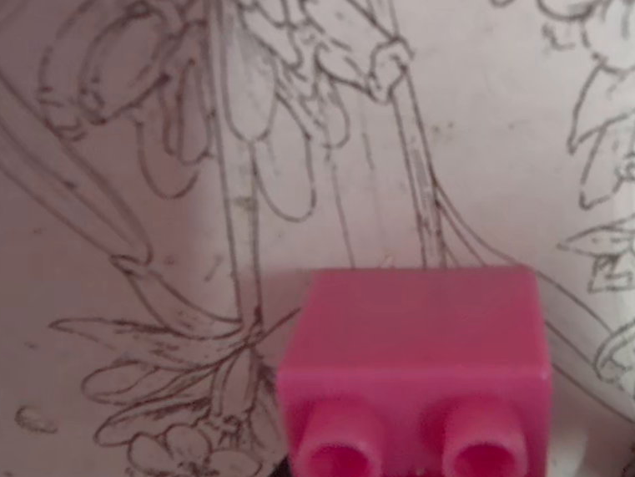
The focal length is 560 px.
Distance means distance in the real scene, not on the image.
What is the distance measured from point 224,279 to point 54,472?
52mm

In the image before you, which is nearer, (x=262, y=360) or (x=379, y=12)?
(x=379, y=12)

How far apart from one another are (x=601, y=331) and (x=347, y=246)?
0.131ft

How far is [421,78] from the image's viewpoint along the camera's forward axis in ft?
0.222

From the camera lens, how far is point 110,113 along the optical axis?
8.1cm

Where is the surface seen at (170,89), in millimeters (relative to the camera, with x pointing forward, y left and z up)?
(77, 17, 18)

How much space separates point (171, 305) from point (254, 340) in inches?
0.51

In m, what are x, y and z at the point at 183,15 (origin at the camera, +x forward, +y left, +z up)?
(0.072, 0.015, 0.025)

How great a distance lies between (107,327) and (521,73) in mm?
72

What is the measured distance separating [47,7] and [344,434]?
0.059 m

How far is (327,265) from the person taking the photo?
8.5 centimetres

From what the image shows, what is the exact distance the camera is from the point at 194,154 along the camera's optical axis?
81 millimetres

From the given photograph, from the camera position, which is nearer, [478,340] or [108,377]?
[478,340]

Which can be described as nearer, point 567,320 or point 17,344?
point 567,320

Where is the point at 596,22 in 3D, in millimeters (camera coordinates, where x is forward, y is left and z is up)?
(58, -32, 24)

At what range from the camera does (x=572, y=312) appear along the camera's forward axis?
79 millimetres

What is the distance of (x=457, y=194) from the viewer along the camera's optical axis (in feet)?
0.244

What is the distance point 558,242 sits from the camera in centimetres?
7.4

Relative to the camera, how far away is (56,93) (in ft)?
0.267

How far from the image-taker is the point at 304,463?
7.5cm

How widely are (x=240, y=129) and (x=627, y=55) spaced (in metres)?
0.050
